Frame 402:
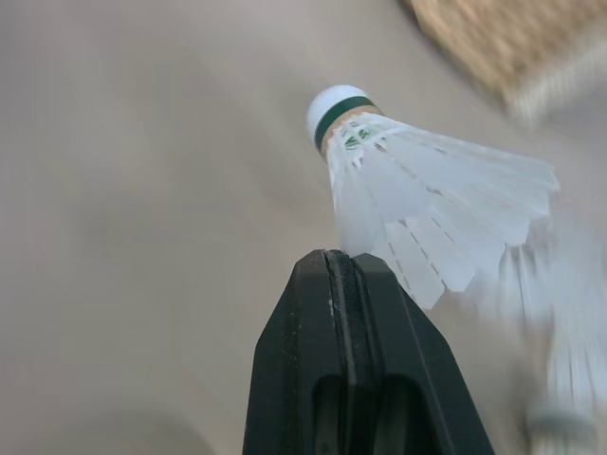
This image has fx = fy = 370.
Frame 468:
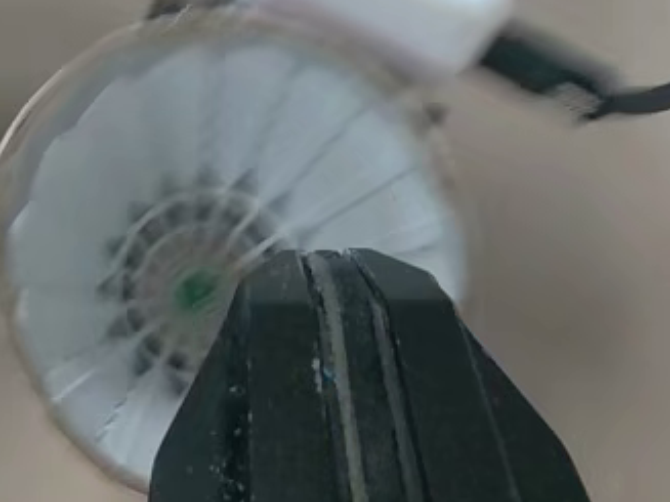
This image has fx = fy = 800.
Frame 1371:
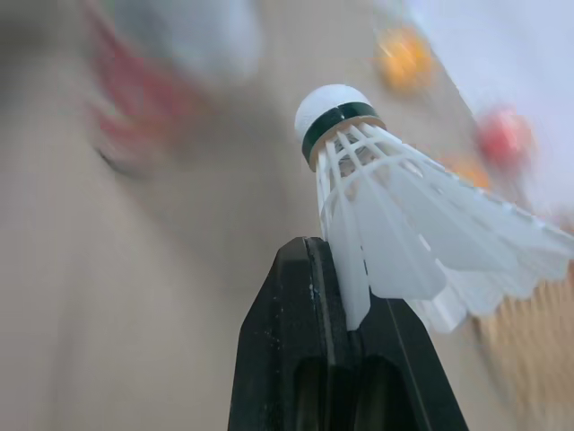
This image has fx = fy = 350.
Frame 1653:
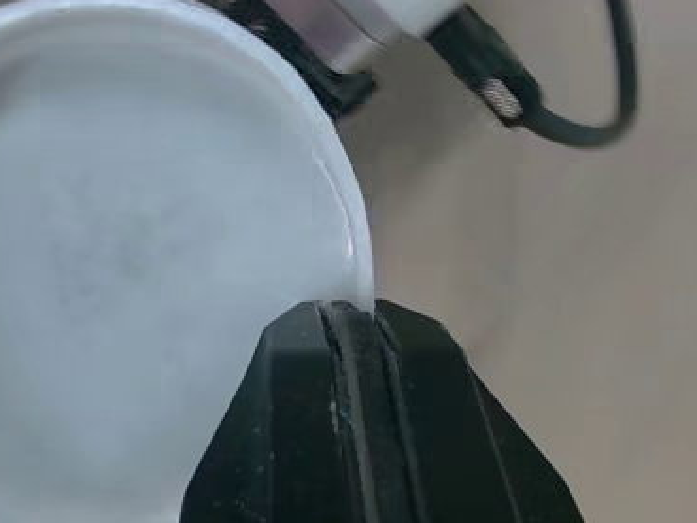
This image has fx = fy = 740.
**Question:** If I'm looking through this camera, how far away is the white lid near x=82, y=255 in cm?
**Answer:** 9.9

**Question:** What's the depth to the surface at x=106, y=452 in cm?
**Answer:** 9.9

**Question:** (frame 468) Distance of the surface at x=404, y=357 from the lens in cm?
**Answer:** 7.0

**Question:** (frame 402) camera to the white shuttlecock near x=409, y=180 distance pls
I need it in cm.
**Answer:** 12.2

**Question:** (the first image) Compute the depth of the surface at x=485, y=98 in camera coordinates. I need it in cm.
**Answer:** 24.4

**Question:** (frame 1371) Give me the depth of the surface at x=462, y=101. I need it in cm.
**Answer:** 65.8

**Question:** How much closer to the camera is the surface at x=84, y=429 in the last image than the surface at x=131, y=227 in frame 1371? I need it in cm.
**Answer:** 12.5

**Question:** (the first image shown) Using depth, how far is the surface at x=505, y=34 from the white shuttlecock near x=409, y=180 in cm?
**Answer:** 17.3

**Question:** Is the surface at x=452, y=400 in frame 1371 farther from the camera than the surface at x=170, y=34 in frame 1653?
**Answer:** no

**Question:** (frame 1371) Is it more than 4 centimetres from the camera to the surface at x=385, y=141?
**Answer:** yes

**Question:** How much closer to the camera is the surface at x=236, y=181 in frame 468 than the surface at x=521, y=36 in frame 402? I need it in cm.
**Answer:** 8.5

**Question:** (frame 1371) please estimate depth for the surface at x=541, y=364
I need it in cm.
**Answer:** 30.2

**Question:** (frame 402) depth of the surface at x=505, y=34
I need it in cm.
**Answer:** 22.6

